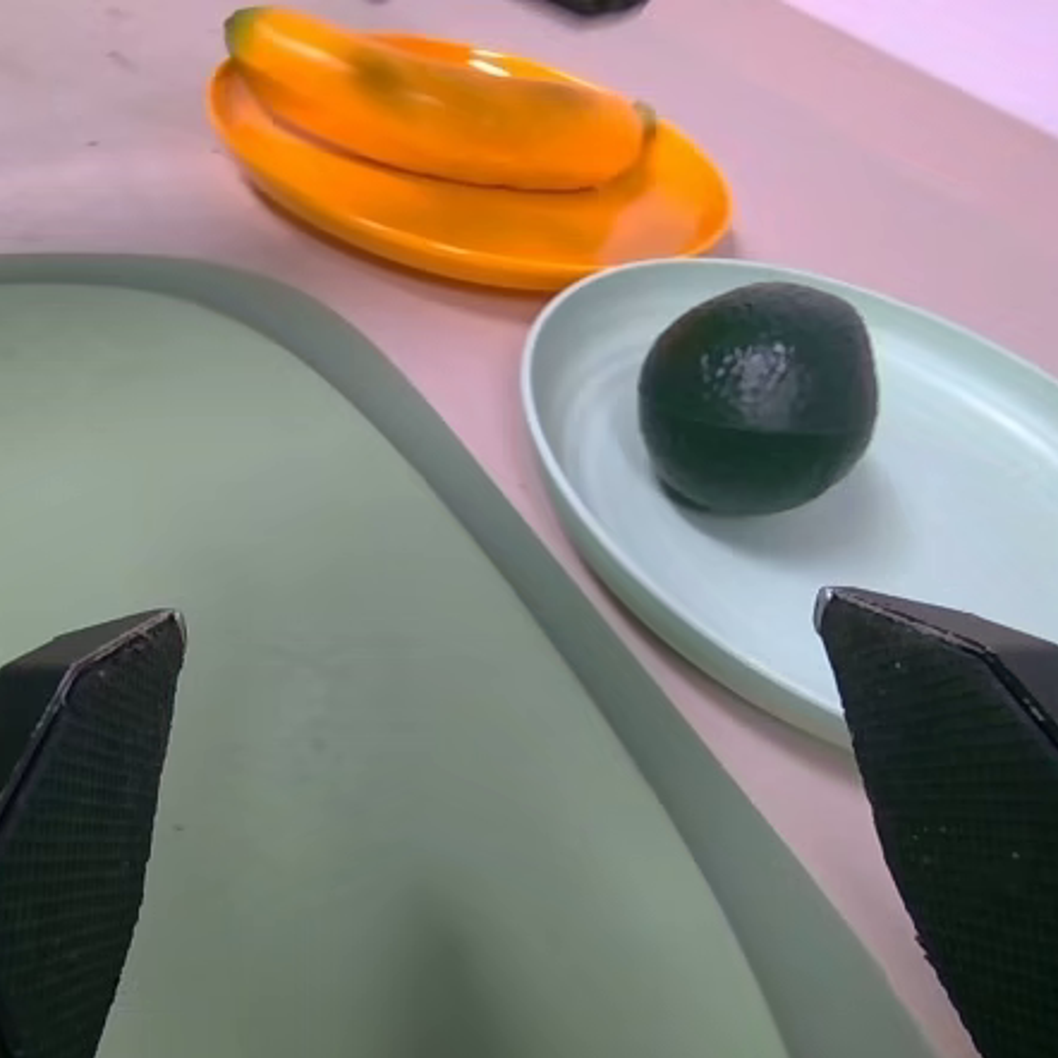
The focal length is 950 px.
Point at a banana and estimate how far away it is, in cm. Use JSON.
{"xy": [434, 106], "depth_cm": 33.6}
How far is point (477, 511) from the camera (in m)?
0.232
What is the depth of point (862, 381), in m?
0.225
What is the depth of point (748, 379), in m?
0.224
